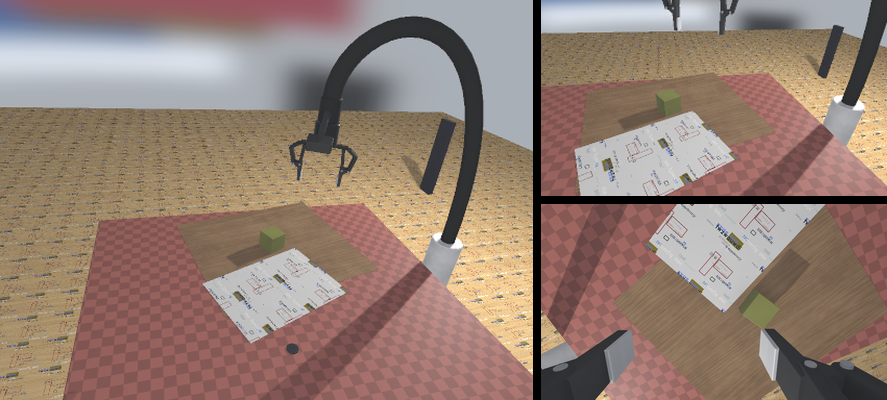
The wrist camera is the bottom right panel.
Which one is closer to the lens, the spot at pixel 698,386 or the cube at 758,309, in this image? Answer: The nearer one is the cube at 758,309.
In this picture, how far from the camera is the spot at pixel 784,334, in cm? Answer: The depth is 36.7 cm.
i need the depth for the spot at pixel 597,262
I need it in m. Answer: I'd say 0.332 m.
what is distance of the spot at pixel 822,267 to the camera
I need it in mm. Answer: 337 mm or so.
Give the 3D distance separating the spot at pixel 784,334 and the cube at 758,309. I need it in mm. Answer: Just about 116 mm.
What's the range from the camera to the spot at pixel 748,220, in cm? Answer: It's 31.7 cm away.
